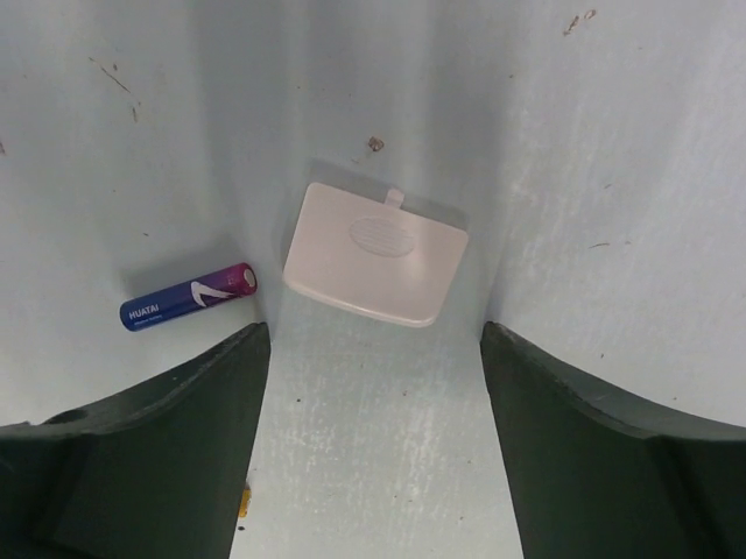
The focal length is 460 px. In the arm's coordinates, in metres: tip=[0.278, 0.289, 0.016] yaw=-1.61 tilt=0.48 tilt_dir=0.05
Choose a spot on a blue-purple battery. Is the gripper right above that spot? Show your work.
Blue-purple battery: at (234, 282)
Going straight down, the gripper lands at: (374, 330)
Offset right in the image ≈ -0.041 m
Offset up in the image ≈ 0.021 m
Image right, in the arm's axes = (cos(yaw), sin(yaw)) = (cos(-1.61), sin(-1.61)) = (-0.039, -0.999)
Image up, in the arm's axes = (-sin(yaw), cos(yaw)) = (0.999, -0.039)
Move = offset right × image right + offset up × image up = -0.041 × (-0.039, -0.999) + 0.021 × (0.999, -0.039) = (0.023, 0.040) m
New position = tip + move = (0.278, 0.289) + (0.023, 0.040) = (0.301, 0.329) m
Length of the move = √(0.023² + 0.040²) = 0.046 m
Lined up (within 0.02 m)? 0.046 ≥ 0.02, so no
